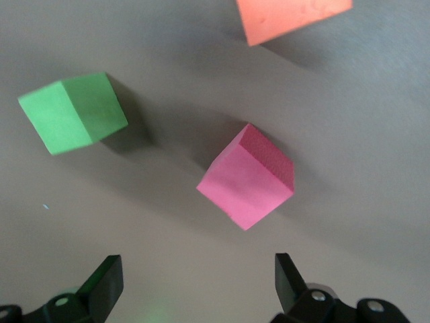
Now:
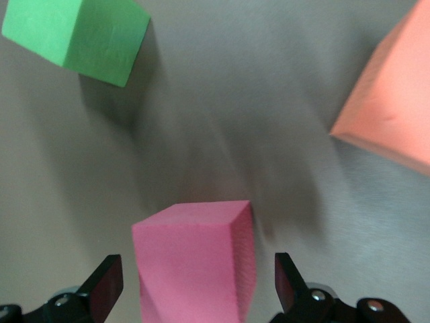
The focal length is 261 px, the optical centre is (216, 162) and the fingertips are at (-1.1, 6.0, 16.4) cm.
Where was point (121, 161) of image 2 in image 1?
[164, 165]
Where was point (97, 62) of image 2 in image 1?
[104, 124]
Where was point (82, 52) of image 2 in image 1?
[93, 126]
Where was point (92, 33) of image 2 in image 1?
[89, 112]
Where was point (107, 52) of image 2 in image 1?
[104, 114]
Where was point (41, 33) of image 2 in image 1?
[68, 136]
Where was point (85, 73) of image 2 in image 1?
[103, 136]
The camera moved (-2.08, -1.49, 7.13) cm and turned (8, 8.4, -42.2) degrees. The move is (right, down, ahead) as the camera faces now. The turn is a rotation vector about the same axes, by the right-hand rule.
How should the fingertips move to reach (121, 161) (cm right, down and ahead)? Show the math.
In image 1: (164, 165)
Lens distortion: small
With the camera's turn undone = (164, 165) rotated by (-8, -8.4, 42.2) degrees = (125, 148)
Parallax in y = 148 − 161 = -13 px
Pixels from centre = 148 − 162 = -14 px
Depth = (focal length × move down − pixels from centre × move ahead) / parallax = (261 × (-1.49) − (-14) × 7.13) / (-13) = (-388.89 − (-99.82)) / (-13) = -289.07 / (-13) = 22.2 cm
Right of the camera = (x − centre x) × depth / focal length = (121 − 216) × 22.2 / 261 = -8.1 cm
Down from the camera = (y − centre y) × depth / focal length = (161 − 162) × 22.2 / 261 = -0.1 cm
Offset = (right, down, depth) − fingertips = (-8.1, -0.1, 22.2) − (-1.1, 6.0, 16.4) = (-7.0, -6.1, 5.8) cm
Would closing now pinch that exact spot? no
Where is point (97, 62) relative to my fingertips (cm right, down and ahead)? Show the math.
In image 1: (104, 124)
Lens distortion: small
With the camera's turn undone = (104, 124) rotated by (-8, -8.4, 42.2) degrees = (108, 75)
Parallax in y = 75 − 62 = 13 px
Pixels from centre = 75 − 162 = -87 px
Depth = (focal length × move down − pixels from centre × move ahead) / parallax = (261 × (-1.49) − (-87) × 7.13) / 13 = (-388.89 − (-620.31)) / 13 = 231.42 / 13 = 17.8 cm
Right of the camera ≈ -8.3 cm
Down from the camera ≈ -6.9 cm
Offset = (right, down, depth) − fingertips = (-8.3, -6.9, 17.8) − (-1.1, 6.0, 16.4) = (-7.2, -12.9, 1.4) cm
Would closing now pinch that exact spot? no
